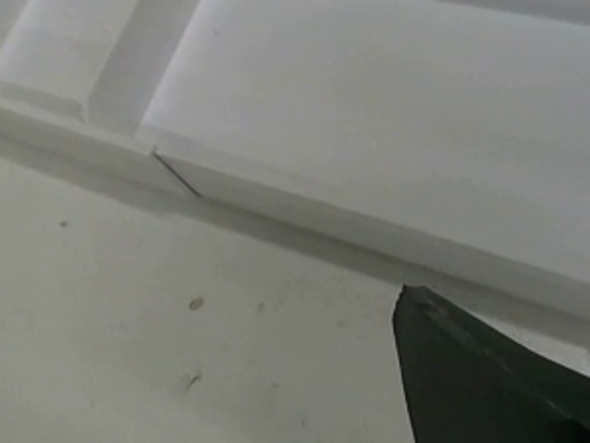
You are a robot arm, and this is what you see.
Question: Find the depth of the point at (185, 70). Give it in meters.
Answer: about 0.314 meters

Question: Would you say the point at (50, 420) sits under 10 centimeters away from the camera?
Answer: nope

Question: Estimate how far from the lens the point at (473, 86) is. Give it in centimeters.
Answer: about 27.7 centimeters

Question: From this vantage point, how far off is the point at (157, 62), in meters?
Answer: about 0.310 meters

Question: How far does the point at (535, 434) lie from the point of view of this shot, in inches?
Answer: about 3.4 inches

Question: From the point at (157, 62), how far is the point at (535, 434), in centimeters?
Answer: about 25.2 centimeters

